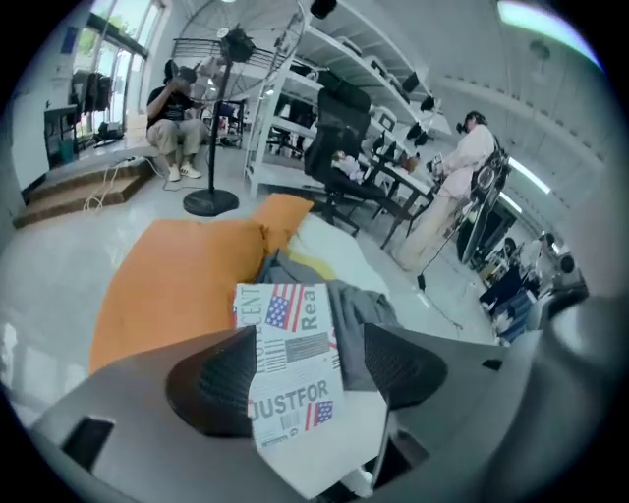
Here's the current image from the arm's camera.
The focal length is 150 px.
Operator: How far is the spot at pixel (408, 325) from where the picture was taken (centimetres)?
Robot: 78.7
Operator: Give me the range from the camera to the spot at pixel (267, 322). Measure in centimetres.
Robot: 21.8
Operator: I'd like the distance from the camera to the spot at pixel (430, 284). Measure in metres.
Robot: 1.267
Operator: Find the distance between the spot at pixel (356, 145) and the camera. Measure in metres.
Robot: 1.069
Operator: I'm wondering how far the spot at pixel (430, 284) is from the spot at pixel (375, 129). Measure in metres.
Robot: 1.763
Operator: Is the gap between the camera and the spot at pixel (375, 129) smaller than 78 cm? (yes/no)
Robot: no
